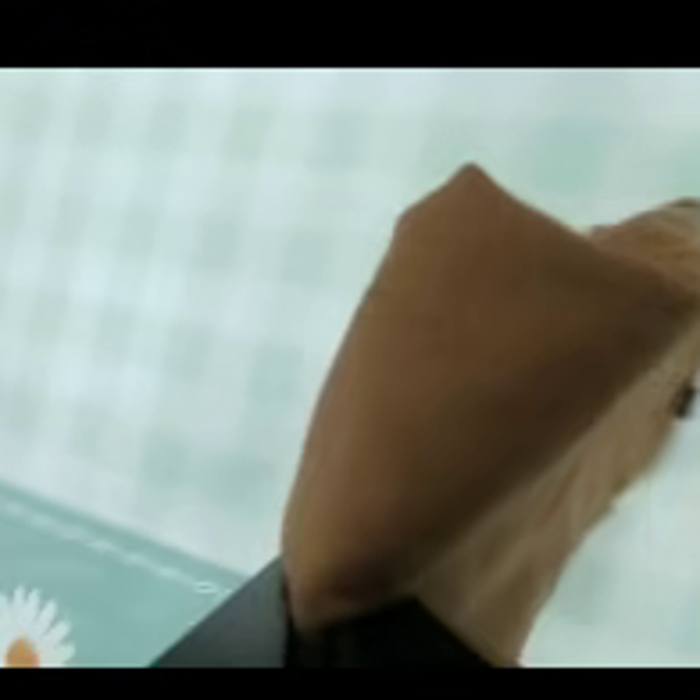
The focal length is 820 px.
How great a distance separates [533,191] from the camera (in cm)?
50.0

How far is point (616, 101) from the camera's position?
48.3 centimetres

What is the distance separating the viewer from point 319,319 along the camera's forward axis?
0.556 meters

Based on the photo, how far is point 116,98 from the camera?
66.5 cm

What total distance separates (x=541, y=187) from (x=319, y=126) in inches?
6.48

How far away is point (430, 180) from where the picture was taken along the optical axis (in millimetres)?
532

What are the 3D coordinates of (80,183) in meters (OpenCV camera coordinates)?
(-0.221, -0.136, 0.673)

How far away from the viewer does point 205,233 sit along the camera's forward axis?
2.001 feet

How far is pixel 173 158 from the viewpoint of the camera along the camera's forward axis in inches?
24.92

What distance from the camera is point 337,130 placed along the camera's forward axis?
0.568 metres

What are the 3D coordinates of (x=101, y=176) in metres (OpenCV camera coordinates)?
(-0.200, -0.140, 0.663)

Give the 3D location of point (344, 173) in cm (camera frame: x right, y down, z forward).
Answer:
(-0.4, -11.9, 56.2)

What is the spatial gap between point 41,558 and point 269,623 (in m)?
0.566

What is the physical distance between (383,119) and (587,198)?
0.147m

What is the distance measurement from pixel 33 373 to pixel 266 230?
0.245 metres

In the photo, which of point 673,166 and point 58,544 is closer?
point 673,166

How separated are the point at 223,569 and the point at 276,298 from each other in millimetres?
195

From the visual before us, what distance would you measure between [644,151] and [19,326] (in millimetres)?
500

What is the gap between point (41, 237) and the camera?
27.04 inches
